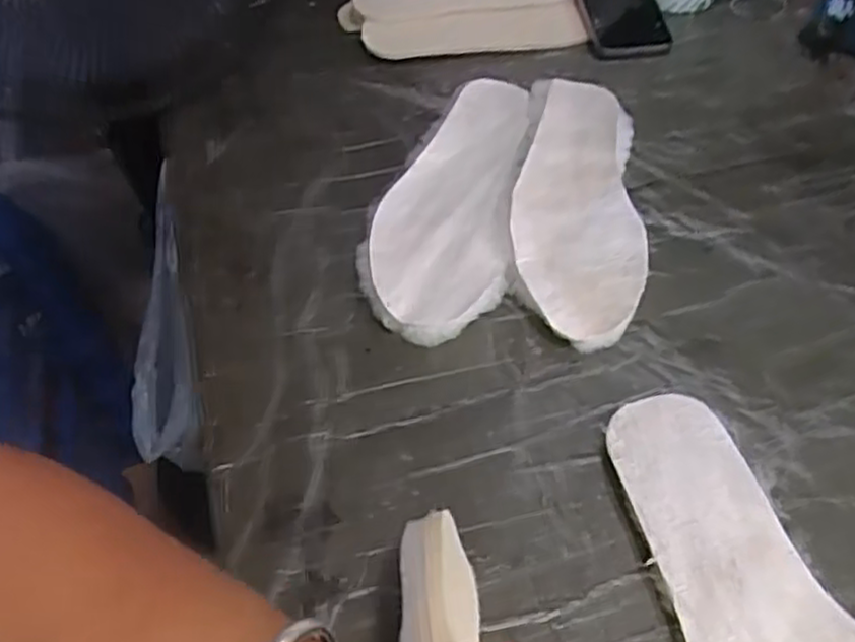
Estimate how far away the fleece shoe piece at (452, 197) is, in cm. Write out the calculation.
Edge pixels: (469, 82), (436, 346)
Real span ≈ 20.2 cm
Span in pixels = √((469 - 436)² + (346 - 82)²) = 266 px
Focal length ≈ 760 px
Depth = focal length · real span / span in pixels = 760 · 20.2 / 266 = 57.7 cm
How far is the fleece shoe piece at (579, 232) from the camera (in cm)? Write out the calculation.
Edge pixels: (580, 82), (580, 351)
Real span ≈ 20.2 cm
Span in pixels = 351 - 82 = 269 px
Depth = focal length · real span / span in pixels = 760 · 20.2 / 269 = 57.1 cm
